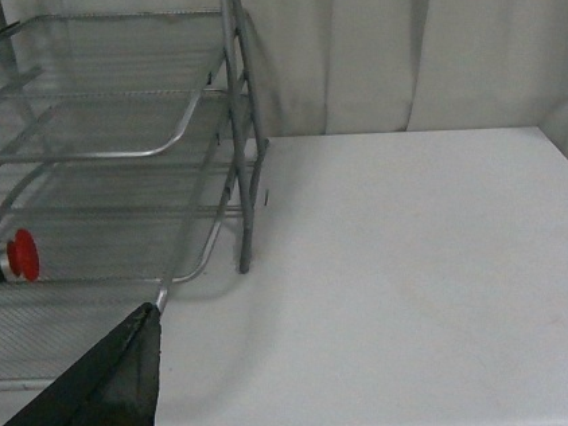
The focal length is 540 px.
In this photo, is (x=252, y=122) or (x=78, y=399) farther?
(x=252, y=122)

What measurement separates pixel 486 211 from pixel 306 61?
297 millimetres

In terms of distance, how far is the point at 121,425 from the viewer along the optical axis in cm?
8.6

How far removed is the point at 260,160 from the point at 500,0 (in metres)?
0.360

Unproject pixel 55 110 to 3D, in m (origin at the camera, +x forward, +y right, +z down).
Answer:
(0.565, -0.237, -0.107)

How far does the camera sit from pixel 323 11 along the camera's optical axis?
0.653 m

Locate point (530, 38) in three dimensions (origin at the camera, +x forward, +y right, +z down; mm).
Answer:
(663, 319, -226)

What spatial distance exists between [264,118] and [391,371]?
432mm

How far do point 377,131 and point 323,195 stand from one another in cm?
17.9

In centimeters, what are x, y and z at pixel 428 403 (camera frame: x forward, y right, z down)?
(38.8, 10.5, 13.8)

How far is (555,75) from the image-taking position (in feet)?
2.286

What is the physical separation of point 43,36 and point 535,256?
0.626m

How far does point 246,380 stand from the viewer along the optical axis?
41.7 cm

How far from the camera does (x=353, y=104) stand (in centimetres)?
72.6

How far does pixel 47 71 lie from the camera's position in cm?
66.0

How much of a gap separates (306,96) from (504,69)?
0.879 feet

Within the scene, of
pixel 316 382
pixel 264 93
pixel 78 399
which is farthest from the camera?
pixel 264 93

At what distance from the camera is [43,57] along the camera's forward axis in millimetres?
681

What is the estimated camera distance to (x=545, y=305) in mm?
460

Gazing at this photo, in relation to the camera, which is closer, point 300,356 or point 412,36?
point 300,356

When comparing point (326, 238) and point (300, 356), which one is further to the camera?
point (326, 238)

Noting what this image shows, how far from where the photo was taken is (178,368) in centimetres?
43.2

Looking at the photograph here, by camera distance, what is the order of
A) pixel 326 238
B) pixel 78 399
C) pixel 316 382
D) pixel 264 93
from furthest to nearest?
pixel 264 93
pixel 326 238
pixel 316 382
pixel 78 399
